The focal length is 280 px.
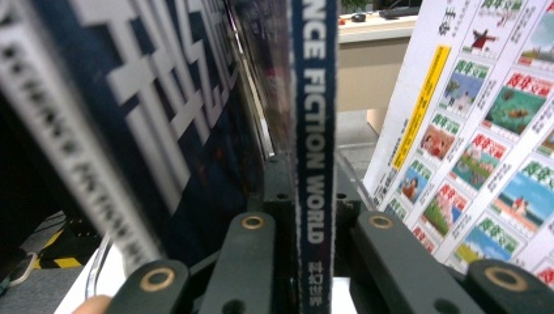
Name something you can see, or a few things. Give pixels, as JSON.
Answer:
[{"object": "thin blue magazine", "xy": [314, 131]}]

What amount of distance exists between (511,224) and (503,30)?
0.338ft

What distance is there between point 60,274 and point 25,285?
0.121 metres

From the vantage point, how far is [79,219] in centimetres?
125.3

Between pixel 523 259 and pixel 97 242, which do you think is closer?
pixel 523 259

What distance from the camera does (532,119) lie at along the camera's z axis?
5.51 inches

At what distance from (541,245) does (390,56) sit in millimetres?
1360

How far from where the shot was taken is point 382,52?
1309 mm

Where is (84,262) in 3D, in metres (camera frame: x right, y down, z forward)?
(-0.811, 0.447, 1.191)

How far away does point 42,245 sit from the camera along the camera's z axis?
128.2cm

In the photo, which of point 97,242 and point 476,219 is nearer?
point 476,219

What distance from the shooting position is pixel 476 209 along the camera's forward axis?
0.160m

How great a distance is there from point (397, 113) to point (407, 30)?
1.252 meters

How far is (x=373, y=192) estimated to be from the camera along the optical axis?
9.94 inches

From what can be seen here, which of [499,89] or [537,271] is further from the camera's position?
[499,89]

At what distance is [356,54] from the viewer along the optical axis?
1309mm

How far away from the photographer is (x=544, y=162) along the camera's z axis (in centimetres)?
13.3

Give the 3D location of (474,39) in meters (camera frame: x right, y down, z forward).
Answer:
(0.118, -0.069, 0.166)
